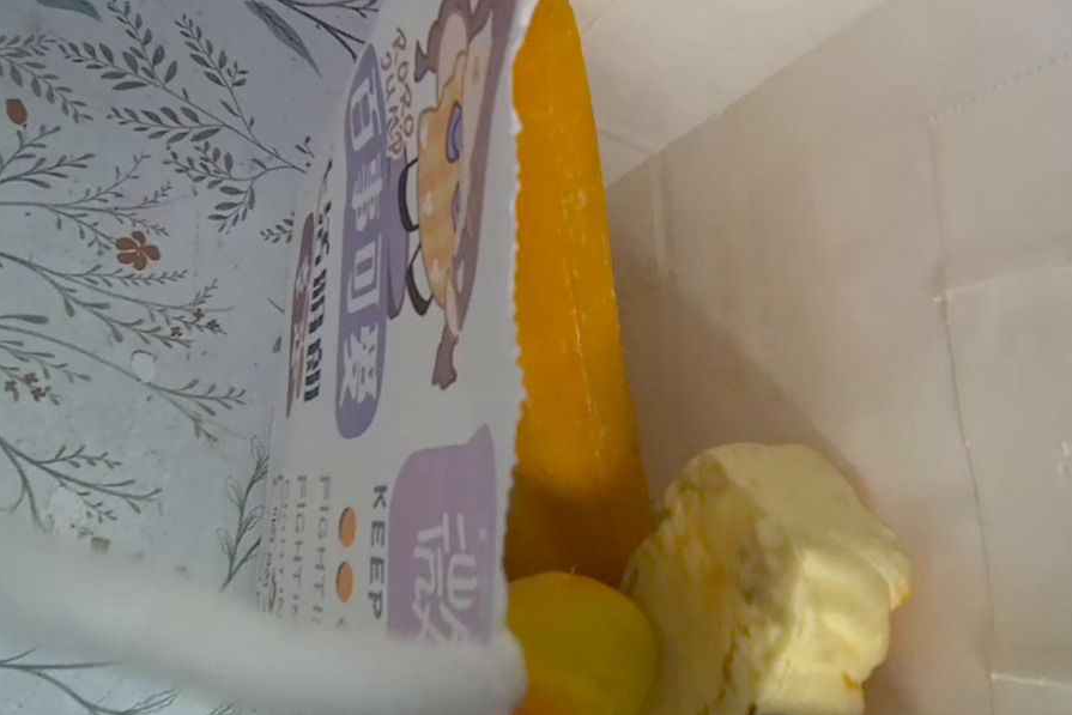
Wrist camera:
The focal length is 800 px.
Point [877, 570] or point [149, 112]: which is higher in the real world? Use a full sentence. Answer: The one that's higher is point [877, 570].
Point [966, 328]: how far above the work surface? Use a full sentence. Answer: Measured up from the work surface, point [966, 328] is at 235 millimetres.
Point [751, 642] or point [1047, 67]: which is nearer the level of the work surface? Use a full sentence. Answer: The one that's lower is point [751, 642].
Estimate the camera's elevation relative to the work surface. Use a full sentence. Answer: The camera is 344 millimetres above the work surface.
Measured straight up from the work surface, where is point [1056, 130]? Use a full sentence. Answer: Measured up from the work surface, point [1056, 130] is at 257 millimetres.
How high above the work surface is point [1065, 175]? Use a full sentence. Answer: Relative to the work surface, the height of point [1065, 175] is 258 millimetres.
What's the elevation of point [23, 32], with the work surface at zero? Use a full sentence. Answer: Relative to the work surface, the height of point [23, 32] is 0 millimetres.
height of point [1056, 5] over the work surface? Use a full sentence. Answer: Point [1056, 5] is 262 millimetres above the work surface.
